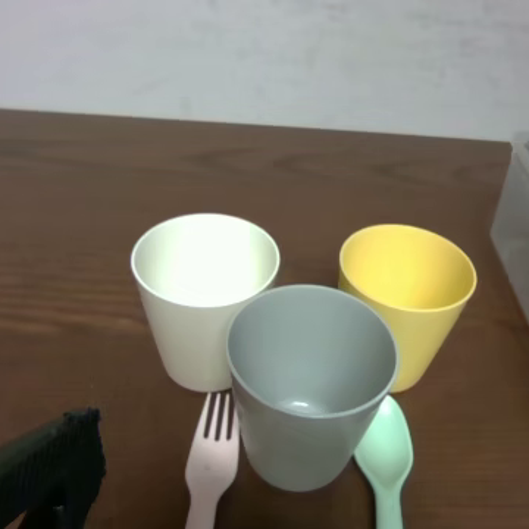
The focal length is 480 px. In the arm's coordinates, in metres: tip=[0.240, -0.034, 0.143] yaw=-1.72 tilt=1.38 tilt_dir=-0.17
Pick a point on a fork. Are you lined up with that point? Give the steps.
Fork: pixel (213, 448)
Where the gripper would land if lowered vertically: below the image
Error right in the image ~ -0.039 m
Error up in the image ~ 0.086 m
Image right, in the arm's axes = (cos(yaw), sin(yaw)) = (cos(-1.72), sin(-1.72)) = (-0.149, -0.989)
Image up, in the arm's axes = (-sin(yaw), cos(yaw)) = (0.989, -0.149)
Move = error right * image right + error up * image up = -0.039 * (-0.149, -0.989) + 0.086 * (0.989, -0.149) = (0.091, 0.026) m
New position = tip + move = (0.240, -0.034) + (0.091, 0.026) = (0.331, -0.008) m
Distance to move = sqrt(0.091**2 + 0.026**2) = 0.095 m
Lined up (within 0.02 m)? 0.095 >= 0.02, so no
